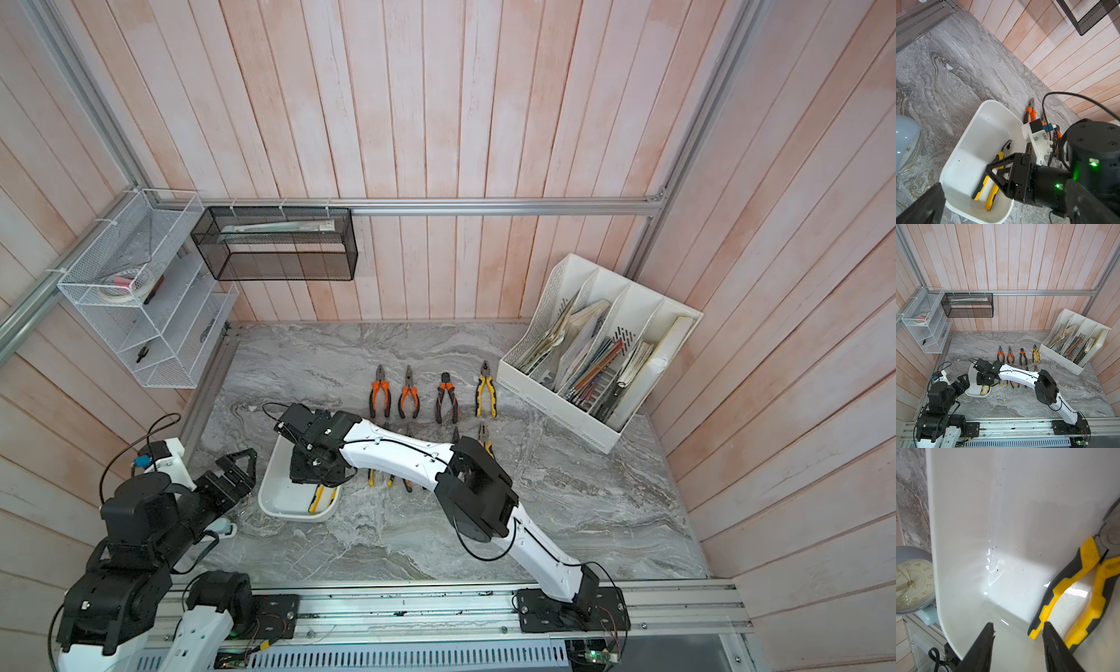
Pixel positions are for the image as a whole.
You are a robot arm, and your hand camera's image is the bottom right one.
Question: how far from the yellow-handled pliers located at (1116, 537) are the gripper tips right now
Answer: 9.5 centimetres.

